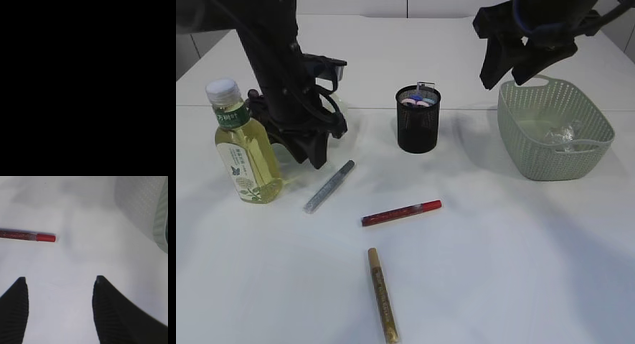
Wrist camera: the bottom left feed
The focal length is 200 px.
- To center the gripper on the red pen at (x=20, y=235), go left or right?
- Left for the red pen at (x=20, y=235).
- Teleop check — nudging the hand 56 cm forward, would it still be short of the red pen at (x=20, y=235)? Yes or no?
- No.
